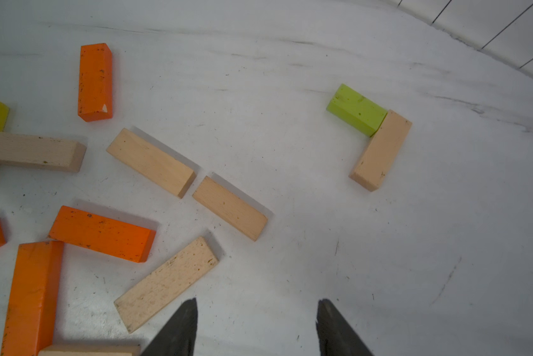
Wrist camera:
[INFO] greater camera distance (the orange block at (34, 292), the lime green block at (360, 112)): lime green block
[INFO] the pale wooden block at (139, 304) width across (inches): 1
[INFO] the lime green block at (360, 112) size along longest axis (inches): 2
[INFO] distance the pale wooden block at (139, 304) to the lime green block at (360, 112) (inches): 11
